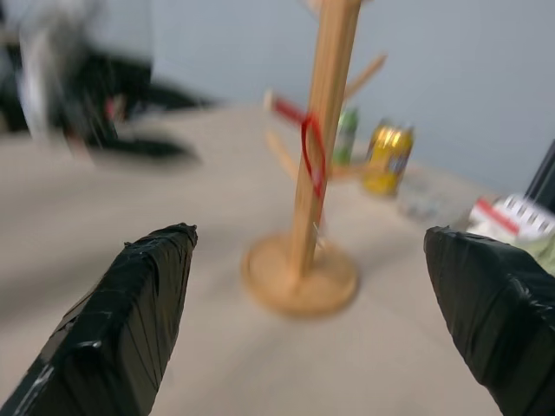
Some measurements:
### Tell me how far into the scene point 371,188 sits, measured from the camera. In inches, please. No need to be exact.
21 in

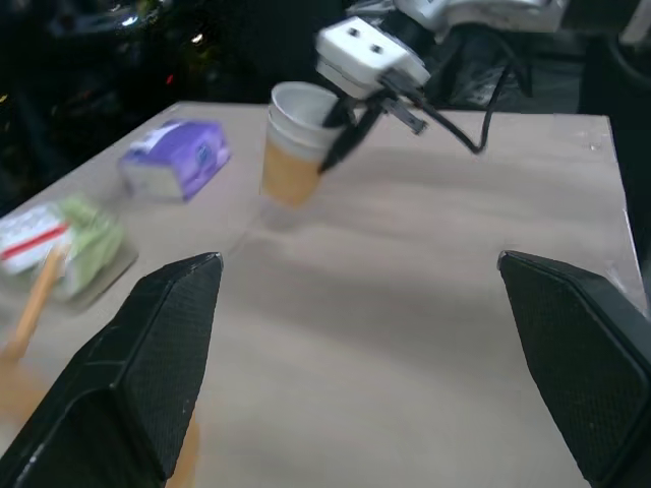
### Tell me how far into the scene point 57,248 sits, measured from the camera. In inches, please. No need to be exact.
16 in

